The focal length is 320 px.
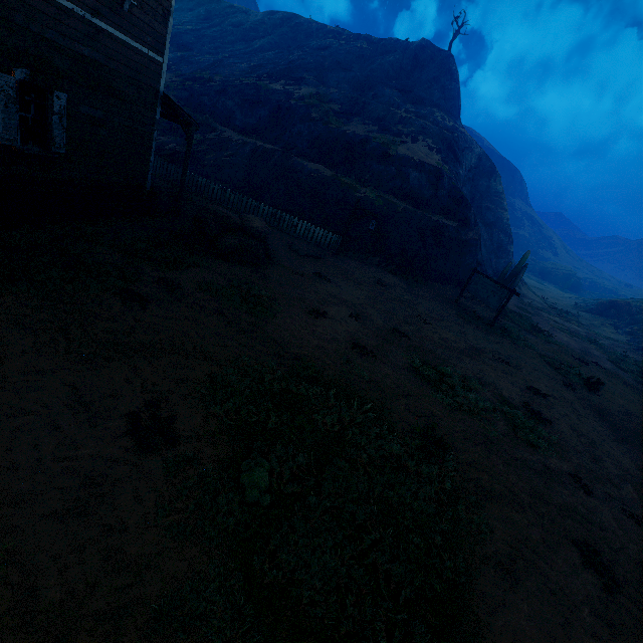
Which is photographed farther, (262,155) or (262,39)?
(262,39)

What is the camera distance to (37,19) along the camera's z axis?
6.84 metres

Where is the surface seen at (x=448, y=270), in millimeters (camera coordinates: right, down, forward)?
(8820, -3521, 22312)

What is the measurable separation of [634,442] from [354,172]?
2079 centimetres

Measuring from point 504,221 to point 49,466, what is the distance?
46428mm

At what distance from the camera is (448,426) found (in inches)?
287

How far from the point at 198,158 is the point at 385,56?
103 ft

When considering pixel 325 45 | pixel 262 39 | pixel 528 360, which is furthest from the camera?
pixel 262 39

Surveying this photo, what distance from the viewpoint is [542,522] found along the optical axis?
5.66m

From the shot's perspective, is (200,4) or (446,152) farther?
(200,4)

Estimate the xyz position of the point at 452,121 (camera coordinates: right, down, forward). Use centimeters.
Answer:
(1468, -2244, 3600)

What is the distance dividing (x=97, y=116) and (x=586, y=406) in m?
18.3

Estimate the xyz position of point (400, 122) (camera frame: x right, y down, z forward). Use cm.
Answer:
(723, -1828, 2947)

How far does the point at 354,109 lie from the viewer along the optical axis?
98.4 ft

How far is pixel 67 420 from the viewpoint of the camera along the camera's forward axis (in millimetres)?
4191

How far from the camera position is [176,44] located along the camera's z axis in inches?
1561

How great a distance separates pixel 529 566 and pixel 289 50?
166 feet

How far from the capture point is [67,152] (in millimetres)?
8578

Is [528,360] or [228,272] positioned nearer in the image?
[228,272]

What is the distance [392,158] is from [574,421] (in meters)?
20.0

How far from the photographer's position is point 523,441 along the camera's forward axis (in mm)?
7898

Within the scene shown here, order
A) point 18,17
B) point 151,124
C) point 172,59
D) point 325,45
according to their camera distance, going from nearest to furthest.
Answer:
point 18,17 → point 151,124 → point 172,59 → point 325,45

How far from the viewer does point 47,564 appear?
117 inches
